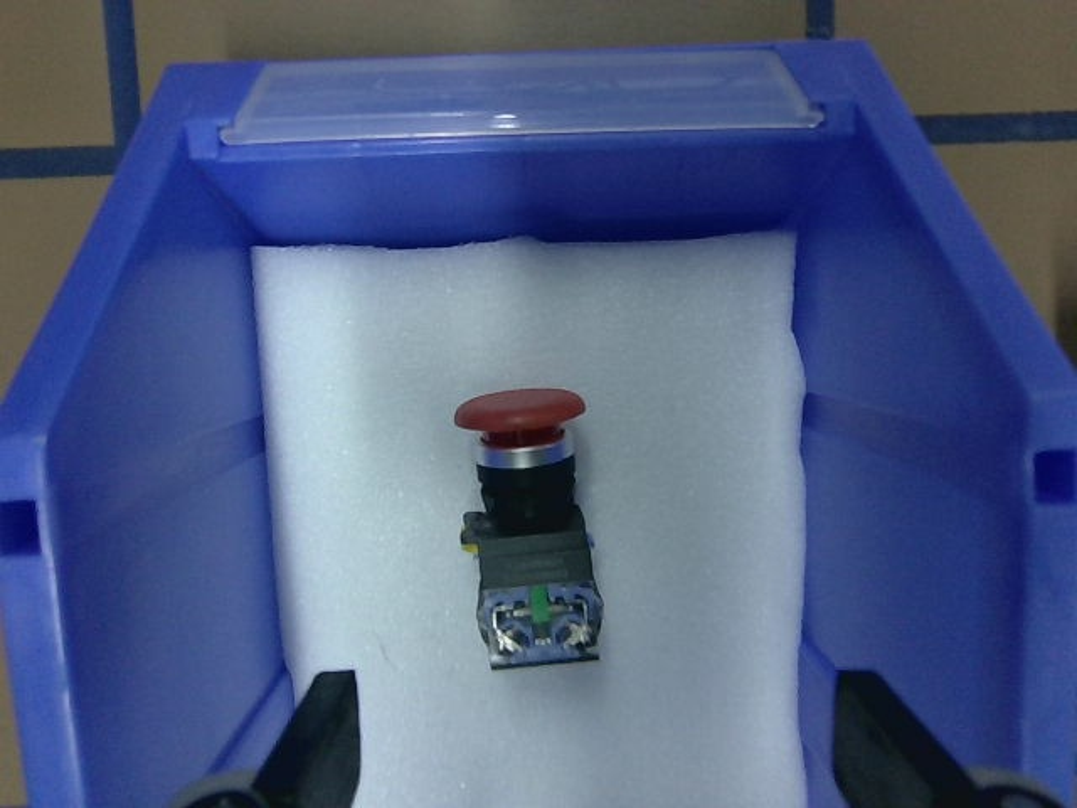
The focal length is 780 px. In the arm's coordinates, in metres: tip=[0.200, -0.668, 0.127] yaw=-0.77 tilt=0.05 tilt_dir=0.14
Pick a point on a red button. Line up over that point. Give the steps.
Red button: pixel (525, 522)
Going straight down, the gripper lands at: (579, 585)
Offset right in the picture ≈ -0.015 m
Offset up in the picture ≈ 0.019 m
Picture right, in the arm's axes = (cos(yaw), sin(yaw)) = (cos(-0.77), sin(-0.77)) = (0.718, -0.696)
Picture up, in the arm's axes = (-sin(yaw), cos(yaw)) = (0.696, 0.718)
Move = offset right × picture right + offset up × picture up = -0.015 × (0.718, -0.696) + 0.019 × (0.696, 0.718) = (0.002, 0.024) m
Target = tip + move = (0.200, -0.668) + (0.002, 0.024) = (0.202, -0.644) m
Length of the move = √(0.002² + 0.024²) = 0.024 m
Lined up to begin with (within 0.02 m)? 0.024 ≥ 0.02, so no
